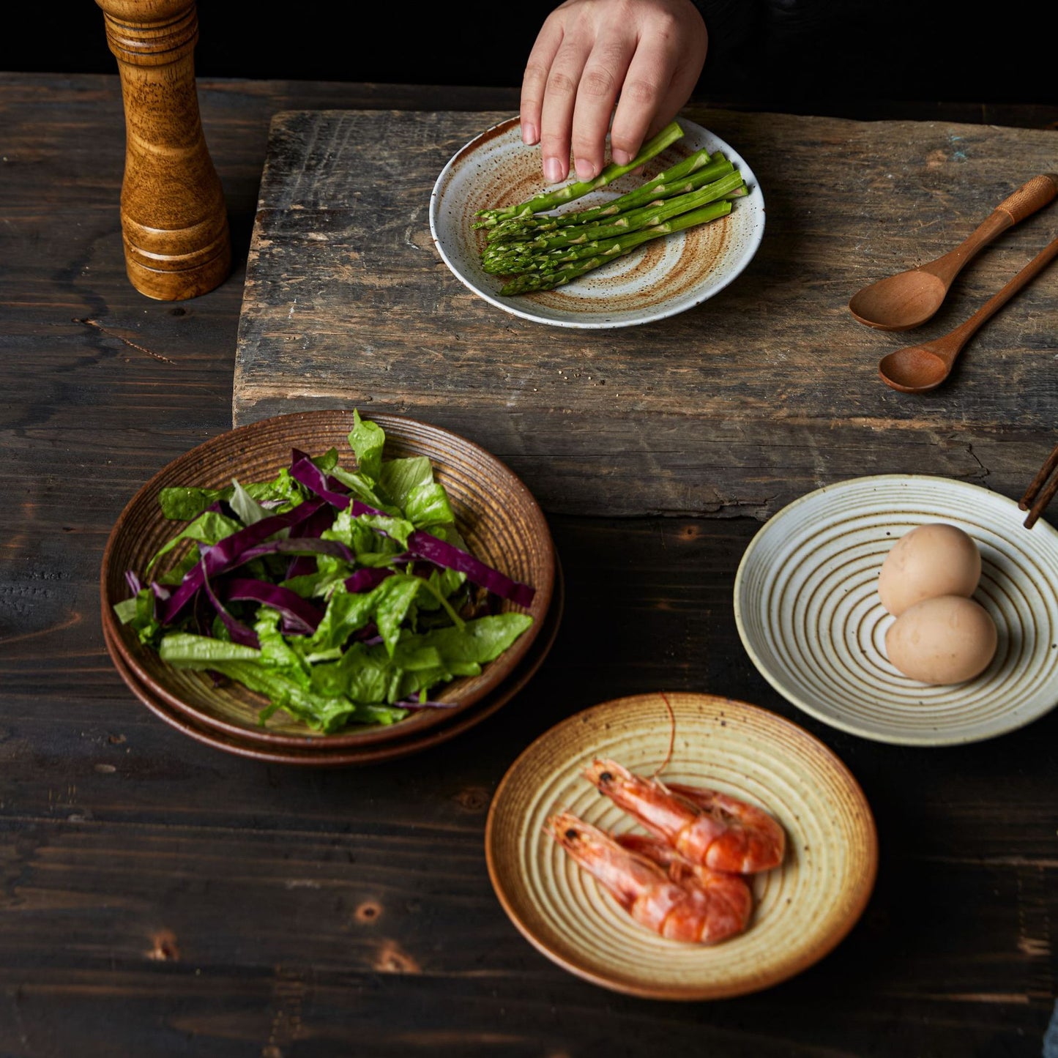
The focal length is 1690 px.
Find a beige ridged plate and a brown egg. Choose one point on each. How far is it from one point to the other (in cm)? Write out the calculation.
Beige ridged plate: pixel (698, 760), depth ≈ 82.1 cm
Brown egg: pixel (941, 640), depth ≈ 83.0 cm
Gap in the image plane ≈ 13.4 cm
Depth gap = 83.0 − 82.1 = 0.9 cm
Total distance = √(gap in the image plane² + depth gap²) = √(13.4² + 0.9²) = 13.4 cm
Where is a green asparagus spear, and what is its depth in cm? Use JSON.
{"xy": [573, 253], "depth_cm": 104.6}
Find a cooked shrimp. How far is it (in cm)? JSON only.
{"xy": [696, 819], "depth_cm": 78.3}
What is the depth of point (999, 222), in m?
1.086
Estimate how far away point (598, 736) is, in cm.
82.2
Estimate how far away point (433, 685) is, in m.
0.827
